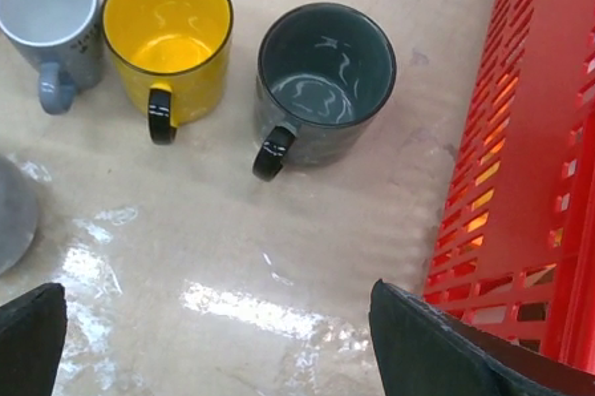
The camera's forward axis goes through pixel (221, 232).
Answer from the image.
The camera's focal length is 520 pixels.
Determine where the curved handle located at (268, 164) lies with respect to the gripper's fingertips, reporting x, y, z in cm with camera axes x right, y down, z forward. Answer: [3.2, -6.2, 18.7]
